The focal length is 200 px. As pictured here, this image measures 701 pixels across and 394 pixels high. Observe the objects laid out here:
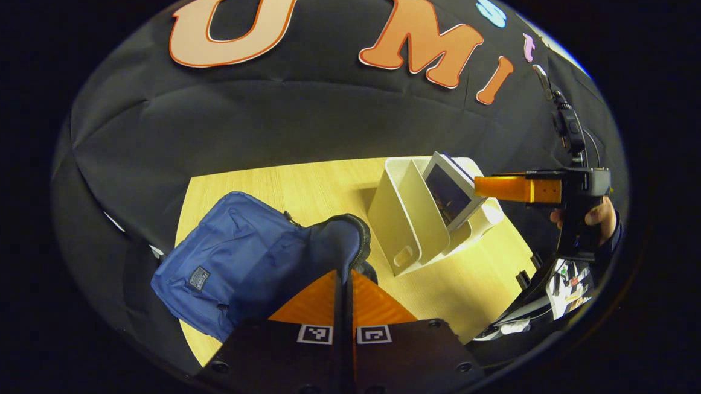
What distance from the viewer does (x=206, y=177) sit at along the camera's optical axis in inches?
20.28

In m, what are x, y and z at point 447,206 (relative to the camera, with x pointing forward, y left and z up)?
(0.392, -0.215, -0.024)

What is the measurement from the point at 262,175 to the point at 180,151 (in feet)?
0.96

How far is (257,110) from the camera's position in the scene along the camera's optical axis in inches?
15.69

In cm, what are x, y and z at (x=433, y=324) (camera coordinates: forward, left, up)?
(6.4, -3.9, -6.6)

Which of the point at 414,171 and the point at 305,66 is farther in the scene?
the point at 414,171

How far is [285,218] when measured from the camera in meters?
0.38

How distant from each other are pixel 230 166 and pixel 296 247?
1.340ft

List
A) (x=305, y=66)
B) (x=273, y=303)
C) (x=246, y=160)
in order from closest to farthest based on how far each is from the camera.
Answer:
1. (x=273, y=303)
2. (x=305, y=66)
3. (x=246, y=160)

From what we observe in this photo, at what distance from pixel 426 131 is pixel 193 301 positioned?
852 millimetres

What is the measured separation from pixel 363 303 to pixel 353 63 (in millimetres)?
491

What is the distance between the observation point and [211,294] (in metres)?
0.23

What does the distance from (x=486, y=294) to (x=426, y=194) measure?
41.1cm

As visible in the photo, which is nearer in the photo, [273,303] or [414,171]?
[273,303]

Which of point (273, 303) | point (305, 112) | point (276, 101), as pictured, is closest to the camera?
point (273, 303)

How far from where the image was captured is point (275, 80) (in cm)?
34.1

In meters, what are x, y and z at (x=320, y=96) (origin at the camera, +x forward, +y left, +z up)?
(0.421, 0.070, 0.286)

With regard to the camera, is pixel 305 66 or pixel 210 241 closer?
pixel 210 241

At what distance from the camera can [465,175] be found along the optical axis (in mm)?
346

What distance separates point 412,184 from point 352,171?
0.25 metres

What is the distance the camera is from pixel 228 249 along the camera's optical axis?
0.945ft

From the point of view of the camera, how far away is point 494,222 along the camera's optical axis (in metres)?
0.41

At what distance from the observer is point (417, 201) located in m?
0.45
